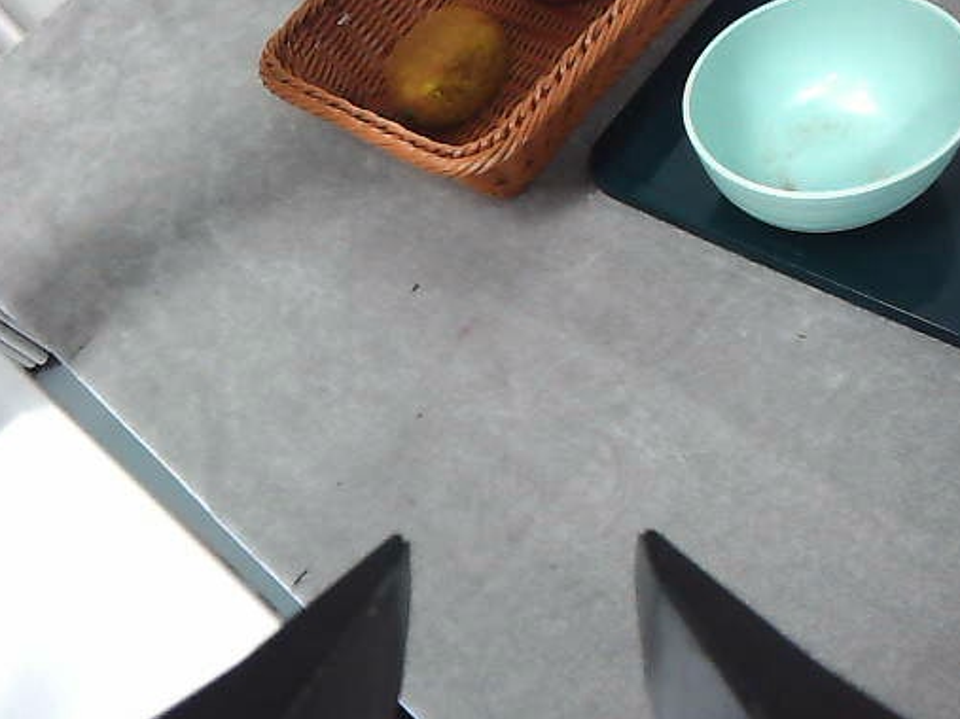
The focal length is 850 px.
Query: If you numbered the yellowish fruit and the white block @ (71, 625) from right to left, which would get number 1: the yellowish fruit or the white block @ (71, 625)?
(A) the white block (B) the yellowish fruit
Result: (B) the yellowish fruit
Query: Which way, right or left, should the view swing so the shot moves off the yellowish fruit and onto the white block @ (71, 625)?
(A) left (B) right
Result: (A) left
